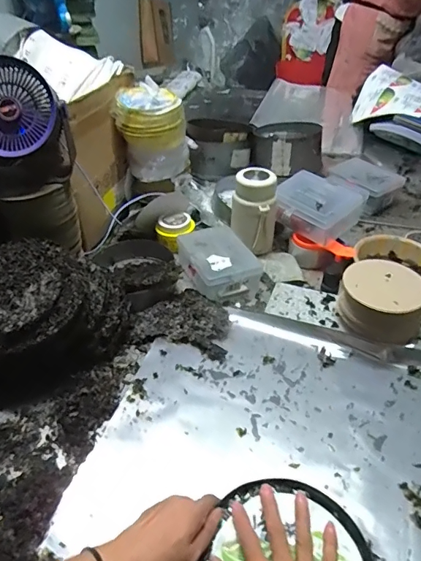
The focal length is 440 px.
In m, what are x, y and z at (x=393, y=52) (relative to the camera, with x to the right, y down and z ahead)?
(0.849, -1.059, 2.026)

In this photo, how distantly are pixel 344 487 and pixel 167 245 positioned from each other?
655mm

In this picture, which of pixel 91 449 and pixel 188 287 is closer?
pixel 91 449

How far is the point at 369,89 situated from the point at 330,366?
4.585 ft

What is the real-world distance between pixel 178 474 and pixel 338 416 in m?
0.27

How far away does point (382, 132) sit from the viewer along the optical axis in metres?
1.58

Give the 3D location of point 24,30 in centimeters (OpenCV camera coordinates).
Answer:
(-44.9, -60.4, 105.3)

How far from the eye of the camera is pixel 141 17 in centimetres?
235.5

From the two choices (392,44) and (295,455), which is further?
(392,44)

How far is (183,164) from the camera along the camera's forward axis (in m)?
1.12

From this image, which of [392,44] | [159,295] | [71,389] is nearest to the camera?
[71,389]

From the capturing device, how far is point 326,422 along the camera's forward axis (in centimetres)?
69.4

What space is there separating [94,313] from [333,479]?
46.9 centimetres

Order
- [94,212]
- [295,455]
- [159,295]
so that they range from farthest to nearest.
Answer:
[94,212] → [159,295] → [295,455]

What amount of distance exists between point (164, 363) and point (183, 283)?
223 mm

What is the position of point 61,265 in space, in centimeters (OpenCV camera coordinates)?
(-25.5, -2.6, 74.5)

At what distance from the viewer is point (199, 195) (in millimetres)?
1145

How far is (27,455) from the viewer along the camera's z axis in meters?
0.65

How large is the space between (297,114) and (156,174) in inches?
40.87

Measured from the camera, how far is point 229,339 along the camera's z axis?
2.707ft

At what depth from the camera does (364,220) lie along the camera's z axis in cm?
118.0

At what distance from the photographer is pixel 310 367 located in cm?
78.2

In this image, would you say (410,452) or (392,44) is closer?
(410,452)
